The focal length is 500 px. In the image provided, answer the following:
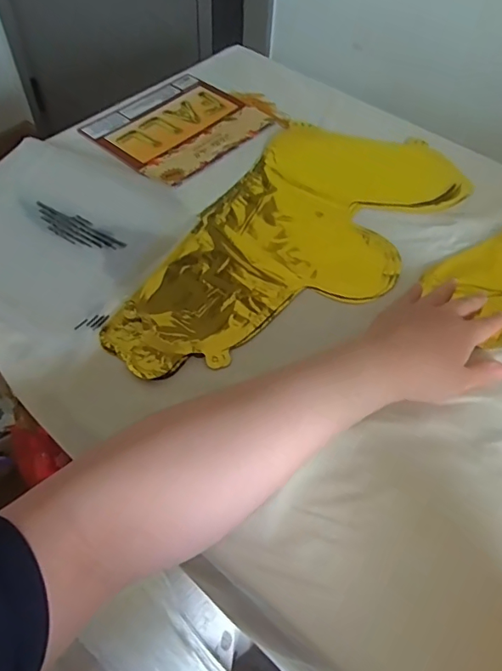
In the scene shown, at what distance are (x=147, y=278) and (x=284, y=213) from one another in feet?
0.581

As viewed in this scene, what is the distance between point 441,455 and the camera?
0.385 meters

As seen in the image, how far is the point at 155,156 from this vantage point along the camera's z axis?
0.606 m

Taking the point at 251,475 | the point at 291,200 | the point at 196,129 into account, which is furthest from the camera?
the point at 196,129

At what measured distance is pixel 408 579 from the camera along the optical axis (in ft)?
1.155

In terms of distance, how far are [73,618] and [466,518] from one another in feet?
0.894

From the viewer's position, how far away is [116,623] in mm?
493

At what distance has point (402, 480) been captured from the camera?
0.374m

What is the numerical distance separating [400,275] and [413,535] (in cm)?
24.9

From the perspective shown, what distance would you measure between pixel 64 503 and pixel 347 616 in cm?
20.4

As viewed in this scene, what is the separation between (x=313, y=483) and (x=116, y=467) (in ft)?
0.470

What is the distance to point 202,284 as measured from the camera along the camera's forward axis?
0.477 meters

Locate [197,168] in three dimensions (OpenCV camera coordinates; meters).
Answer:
(-0.064, -0.200, 0.595)

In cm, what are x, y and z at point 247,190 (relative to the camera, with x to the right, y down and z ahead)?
(-0.4, -16.7, 56.9)

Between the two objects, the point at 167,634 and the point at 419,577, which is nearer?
the point at 419,577

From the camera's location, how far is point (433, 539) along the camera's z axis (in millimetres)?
359

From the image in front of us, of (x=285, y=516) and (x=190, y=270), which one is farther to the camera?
(x=190, y=270)

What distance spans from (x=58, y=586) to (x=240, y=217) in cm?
38.5

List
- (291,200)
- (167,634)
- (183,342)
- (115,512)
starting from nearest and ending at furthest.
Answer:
(115,512) → (183,342) → (167,634) → (291,200)

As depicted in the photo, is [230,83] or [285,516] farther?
[230,83]

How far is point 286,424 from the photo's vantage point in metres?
0.341

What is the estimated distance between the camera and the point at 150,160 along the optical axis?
1.969 ft

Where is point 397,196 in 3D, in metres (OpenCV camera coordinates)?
(0.170, -0.162, 0.575)
